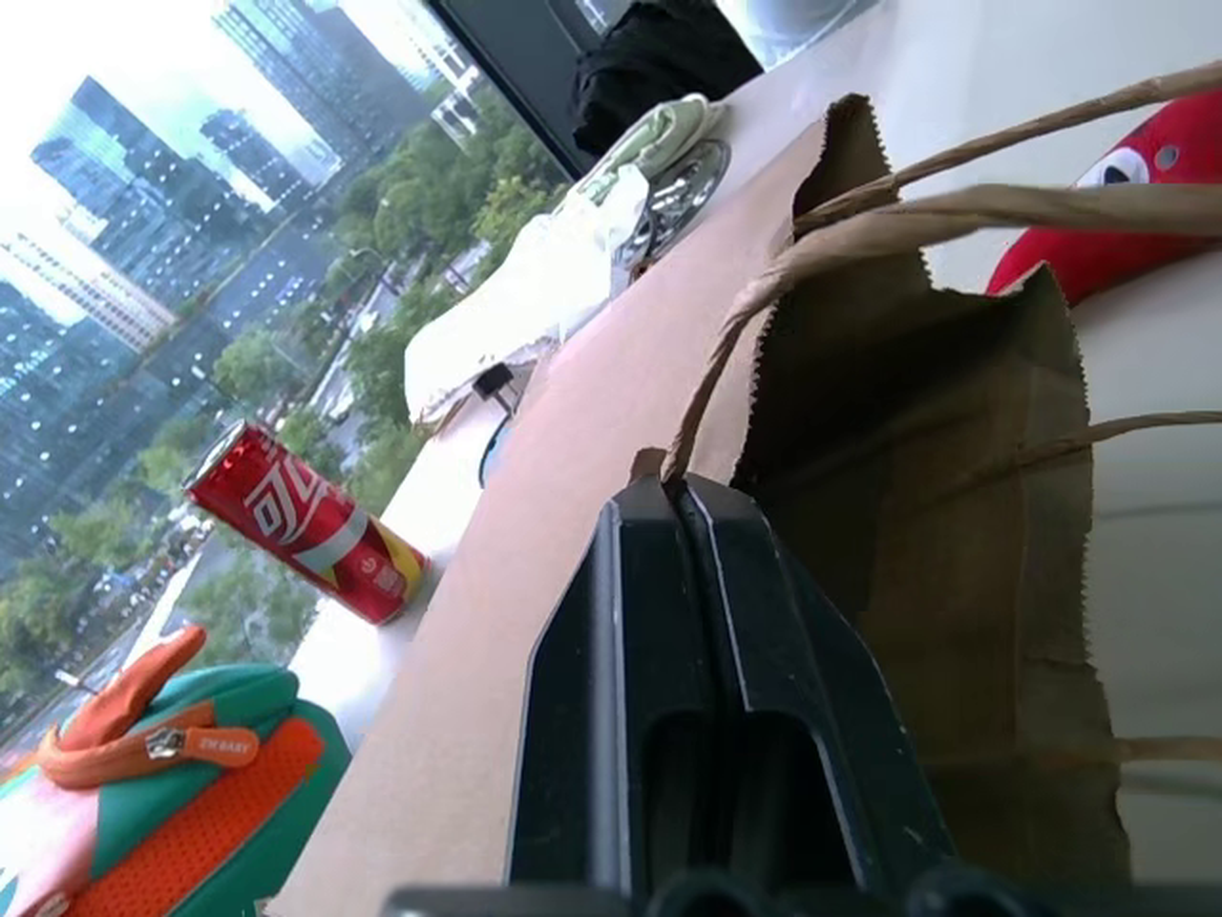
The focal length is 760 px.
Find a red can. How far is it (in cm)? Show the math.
Position in the image: (252, 482)
Edges: (212, 451), (406, 603)
Size in pixels = sqrt((406 - 212)^2 + (603 - 451)^2) = 246 px
Actual size ≈ 14.7 cm
Distance = focal length * actual size / size in pixels = 760 * 14.7 / 246 = 45.4 cm
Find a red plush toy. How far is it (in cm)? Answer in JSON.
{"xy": [1173, 148], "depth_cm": 21.6}
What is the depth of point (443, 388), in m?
0.635
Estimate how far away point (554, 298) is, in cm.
56.5
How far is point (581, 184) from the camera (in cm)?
67.6
